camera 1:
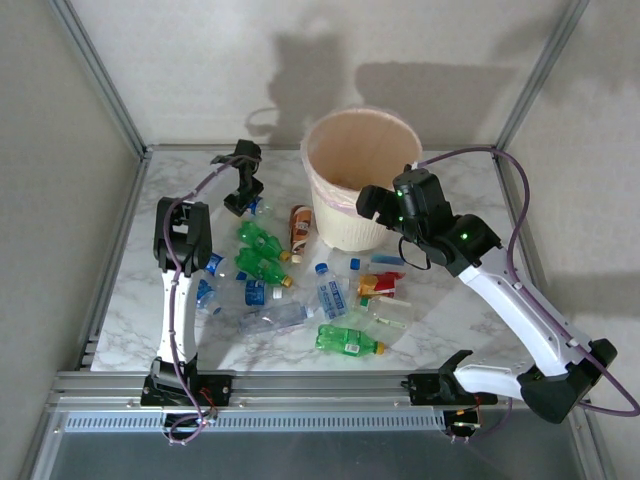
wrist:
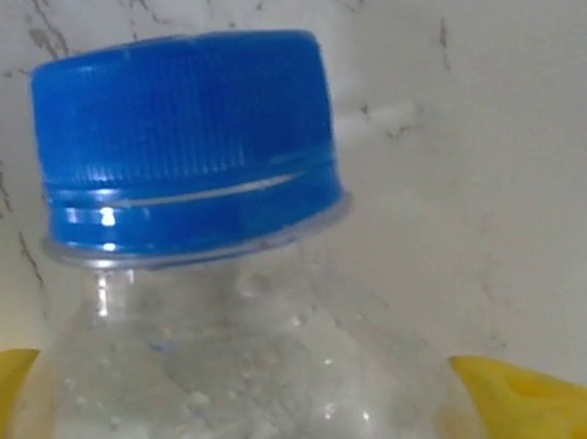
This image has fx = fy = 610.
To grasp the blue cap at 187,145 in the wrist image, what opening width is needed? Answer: approx. 2.6 cm
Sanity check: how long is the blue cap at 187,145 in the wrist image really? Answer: approx. 3.7 cm
